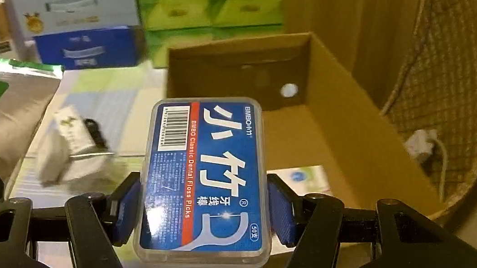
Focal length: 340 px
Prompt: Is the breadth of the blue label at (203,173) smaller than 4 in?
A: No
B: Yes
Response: B: Yes

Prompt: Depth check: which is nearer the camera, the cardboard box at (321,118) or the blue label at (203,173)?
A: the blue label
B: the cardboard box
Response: A: the blue label

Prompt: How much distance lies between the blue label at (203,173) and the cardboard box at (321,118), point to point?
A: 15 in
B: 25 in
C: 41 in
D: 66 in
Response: A: 15 in

